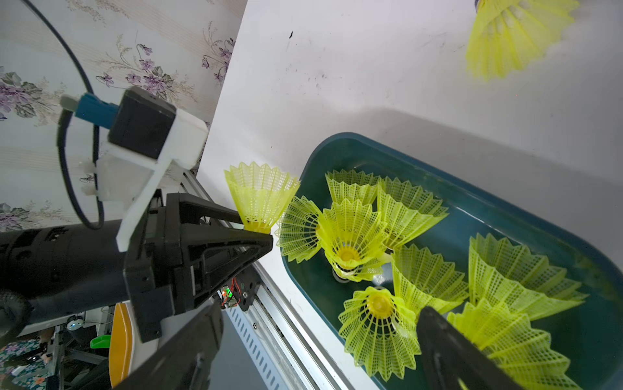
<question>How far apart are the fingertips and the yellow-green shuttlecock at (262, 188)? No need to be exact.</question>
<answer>13 cm away.</answer>
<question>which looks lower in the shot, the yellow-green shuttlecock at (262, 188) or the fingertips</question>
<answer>The fingertips are lower in the shot.</answer>
